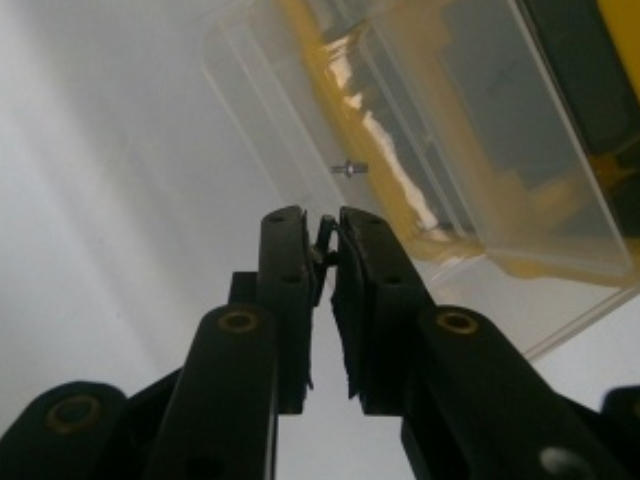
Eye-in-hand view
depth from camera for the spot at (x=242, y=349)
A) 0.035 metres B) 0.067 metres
B)
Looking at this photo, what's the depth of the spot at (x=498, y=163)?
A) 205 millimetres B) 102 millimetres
A)
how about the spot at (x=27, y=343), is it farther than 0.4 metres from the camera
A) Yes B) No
B)
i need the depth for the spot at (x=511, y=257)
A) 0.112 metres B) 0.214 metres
B)
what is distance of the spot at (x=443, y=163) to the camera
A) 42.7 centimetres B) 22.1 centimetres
B)
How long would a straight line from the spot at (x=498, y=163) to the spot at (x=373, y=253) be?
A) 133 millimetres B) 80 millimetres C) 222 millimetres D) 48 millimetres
A)
